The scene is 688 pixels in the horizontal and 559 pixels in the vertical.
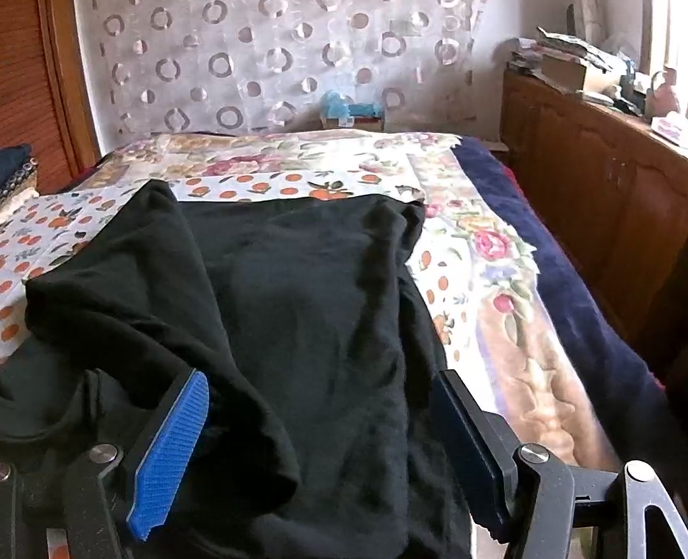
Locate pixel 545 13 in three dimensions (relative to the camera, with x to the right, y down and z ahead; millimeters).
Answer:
(1147, -1454, 1592)

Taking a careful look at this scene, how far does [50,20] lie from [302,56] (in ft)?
4.165

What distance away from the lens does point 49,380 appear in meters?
0.180

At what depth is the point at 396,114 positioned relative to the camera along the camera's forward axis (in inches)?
77.66

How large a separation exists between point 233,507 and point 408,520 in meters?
0.074

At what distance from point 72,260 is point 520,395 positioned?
552mm

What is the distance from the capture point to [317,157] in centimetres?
122.0

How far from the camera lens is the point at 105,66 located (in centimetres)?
171.1

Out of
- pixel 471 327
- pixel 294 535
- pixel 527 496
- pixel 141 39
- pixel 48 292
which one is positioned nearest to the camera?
pixel 527 496

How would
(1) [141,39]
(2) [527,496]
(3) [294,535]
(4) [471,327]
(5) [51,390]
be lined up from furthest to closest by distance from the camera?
1. (1) [141,39]
2. (4) [471,327]
3. (5) [51,390]
4. (3) [294,535]
5. (2) [527,496]

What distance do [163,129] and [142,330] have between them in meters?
2.202

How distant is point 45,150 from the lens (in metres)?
1.017

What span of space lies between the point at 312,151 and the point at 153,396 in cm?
118.5

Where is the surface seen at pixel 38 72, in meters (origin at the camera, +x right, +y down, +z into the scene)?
(-1.027, -0.706, 0.894)

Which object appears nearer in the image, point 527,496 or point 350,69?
point 527,496

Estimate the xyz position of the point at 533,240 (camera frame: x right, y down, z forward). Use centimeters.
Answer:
(43.5, -8.8, 82.8)

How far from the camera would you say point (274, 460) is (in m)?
0.148

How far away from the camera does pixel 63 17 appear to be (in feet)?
4.518

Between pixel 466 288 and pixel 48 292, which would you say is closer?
pixel 48 292

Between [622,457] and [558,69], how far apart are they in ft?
5.107

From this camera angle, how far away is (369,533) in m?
0.131

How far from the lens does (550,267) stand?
0.743 m

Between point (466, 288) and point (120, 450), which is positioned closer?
point (120, 450)
